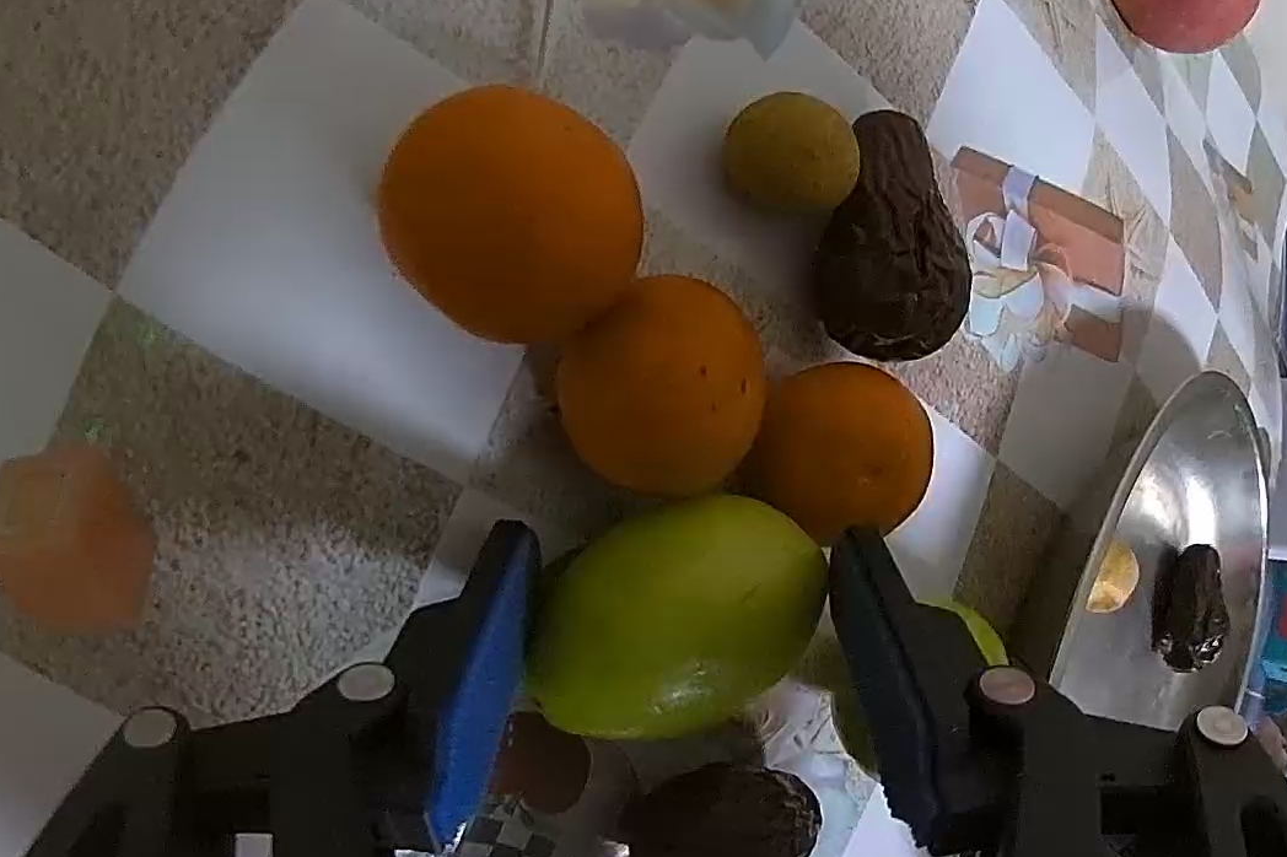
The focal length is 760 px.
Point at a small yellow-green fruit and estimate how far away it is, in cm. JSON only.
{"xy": [789, 144], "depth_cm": 13.4}
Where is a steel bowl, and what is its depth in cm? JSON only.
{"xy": [1191, 483], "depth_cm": 26.3}
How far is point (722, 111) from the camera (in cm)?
15.0
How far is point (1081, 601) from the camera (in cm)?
16.4
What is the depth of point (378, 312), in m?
0.11
